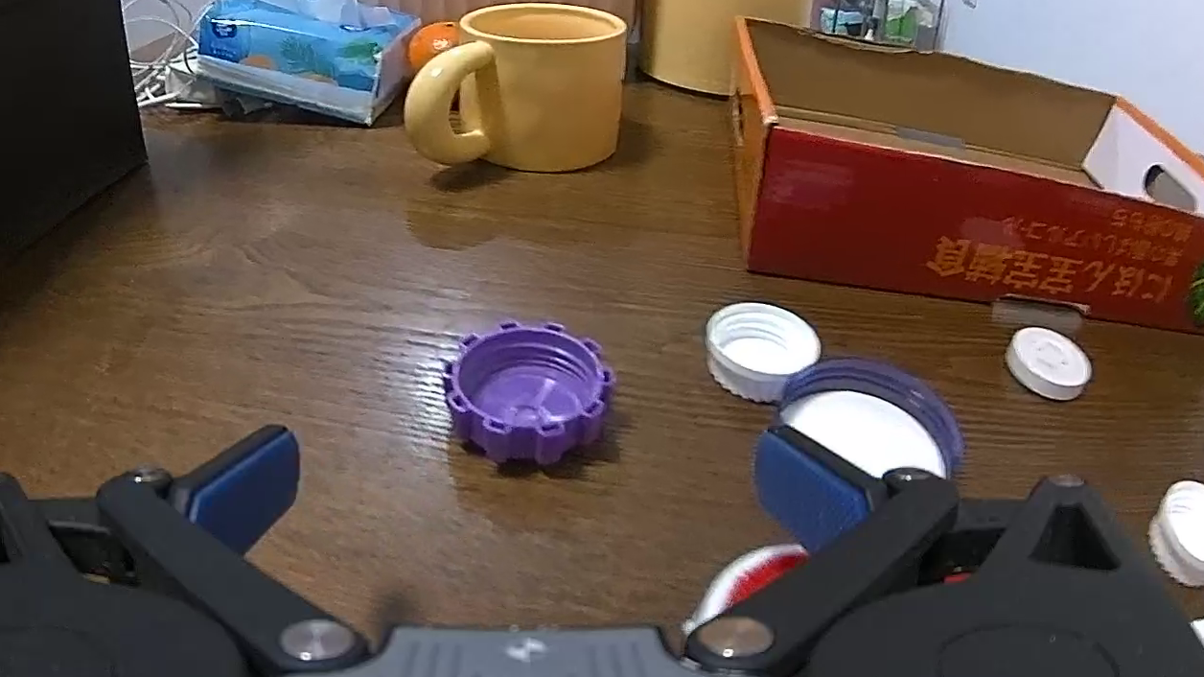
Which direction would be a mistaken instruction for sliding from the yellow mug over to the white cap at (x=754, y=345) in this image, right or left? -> left
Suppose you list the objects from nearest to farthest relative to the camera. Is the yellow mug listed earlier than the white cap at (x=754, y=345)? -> no
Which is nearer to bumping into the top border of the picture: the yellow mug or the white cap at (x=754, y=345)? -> the yellow mug
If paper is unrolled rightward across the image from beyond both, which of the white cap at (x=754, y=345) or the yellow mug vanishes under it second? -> the white cap
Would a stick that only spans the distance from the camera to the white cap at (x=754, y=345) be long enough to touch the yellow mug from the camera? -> no
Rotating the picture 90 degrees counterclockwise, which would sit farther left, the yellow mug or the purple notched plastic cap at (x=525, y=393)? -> the yellow mug
